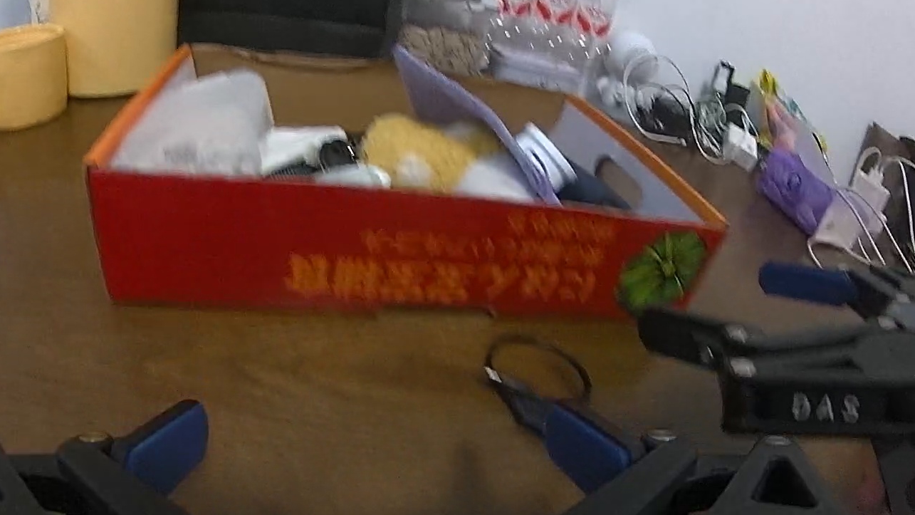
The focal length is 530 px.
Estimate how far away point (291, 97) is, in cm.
40.4
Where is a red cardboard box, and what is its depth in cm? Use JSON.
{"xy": [175, 237], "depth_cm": 21.2}
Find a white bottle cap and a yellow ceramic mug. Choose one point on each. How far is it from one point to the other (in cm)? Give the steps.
White bottle cap: pixel (535, 144), depth ~ 29.3 cm
Yellow ceramic mug: pixel (13, 70), depth ~ 34.6 cm
Offset in the image plane ~ 41.0 cm
Depth offset = 34.6 - 29.3 = 5.3 cm
Total distance = sqrt(offset in the image plane**2 + depth offset**2) = sqrt(41.0**2 + 5.3**2) = 41.3 cm
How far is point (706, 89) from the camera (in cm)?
73.2
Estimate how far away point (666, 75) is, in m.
0.701
